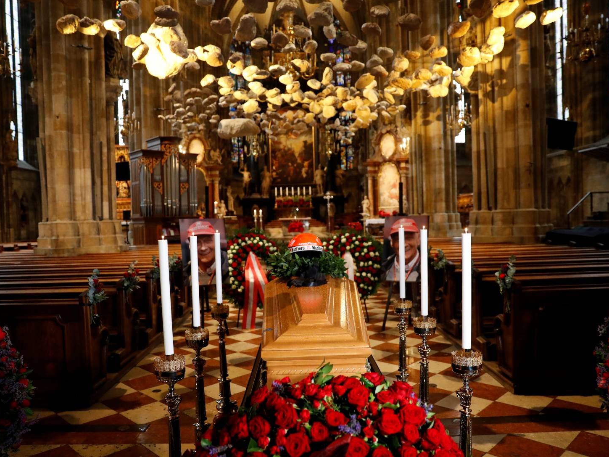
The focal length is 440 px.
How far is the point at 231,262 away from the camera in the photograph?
5982 mm

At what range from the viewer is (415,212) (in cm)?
1339

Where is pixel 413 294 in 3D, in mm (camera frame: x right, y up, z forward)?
(1386, -833, 5545)

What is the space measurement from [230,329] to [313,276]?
415 centimetres

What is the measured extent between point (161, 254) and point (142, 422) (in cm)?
224

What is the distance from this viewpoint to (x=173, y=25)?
685 cm

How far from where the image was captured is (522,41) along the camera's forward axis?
311 inches

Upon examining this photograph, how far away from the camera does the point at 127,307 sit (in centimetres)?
462

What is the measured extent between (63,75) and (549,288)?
8303mm

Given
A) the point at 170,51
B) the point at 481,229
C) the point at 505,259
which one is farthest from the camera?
the point at 481,229

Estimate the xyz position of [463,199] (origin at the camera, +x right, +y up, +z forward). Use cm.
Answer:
(724, 134, 1984)

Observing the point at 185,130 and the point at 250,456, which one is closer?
the point at 250,456

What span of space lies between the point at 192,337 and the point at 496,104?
27.3 feet

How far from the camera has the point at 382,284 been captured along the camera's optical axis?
9307 millimetres

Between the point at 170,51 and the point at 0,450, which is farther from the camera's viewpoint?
the point at 170,51

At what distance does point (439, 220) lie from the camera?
12294 mm

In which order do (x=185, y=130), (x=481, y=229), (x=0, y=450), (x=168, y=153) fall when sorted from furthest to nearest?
(x=185, y=130) > (x=168, y=153) > (x=481, y=229) > (x=0, y=450)

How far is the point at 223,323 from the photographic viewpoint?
7.75ft

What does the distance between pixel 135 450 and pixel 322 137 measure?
24.0 meters

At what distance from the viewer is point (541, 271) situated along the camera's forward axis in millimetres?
4033

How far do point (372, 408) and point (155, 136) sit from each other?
13639mm

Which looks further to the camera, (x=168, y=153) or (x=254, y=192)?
(x=254, y=192)

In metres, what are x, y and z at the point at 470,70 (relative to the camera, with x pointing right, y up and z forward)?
(3.04, 2.89, 7.98)
